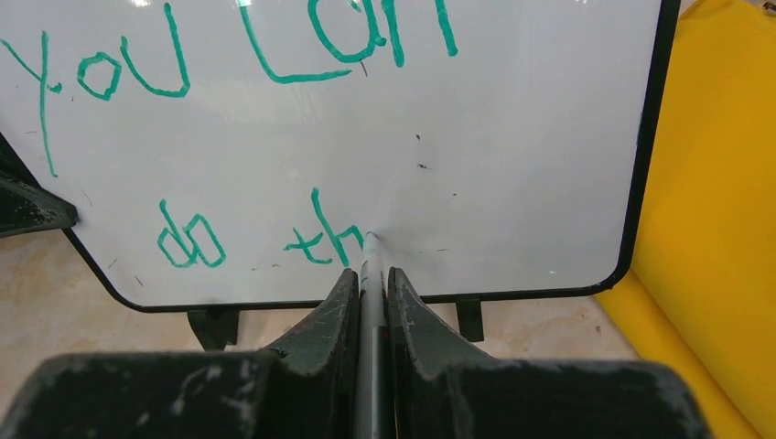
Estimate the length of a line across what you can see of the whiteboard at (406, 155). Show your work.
Real size ~ 29.9 cm
Edges: (18, 155), (648, 155)
Size in pixels = 648 - 18 = 630 px
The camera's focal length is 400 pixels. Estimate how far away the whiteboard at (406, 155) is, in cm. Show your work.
Distance from the camera = focal length * real size / size in pixels = 400 * 29.9 / 630 = 19.0 cm
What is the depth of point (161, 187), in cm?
20.0
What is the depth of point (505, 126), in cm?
16.1
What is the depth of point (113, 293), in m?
0.250
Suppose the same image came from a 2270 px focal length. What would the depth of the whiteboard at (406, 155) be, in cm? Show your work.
Distance from the camera = focal length * real size / size in pixels = 2270 * 29.9 / 630 = 107.7 cm
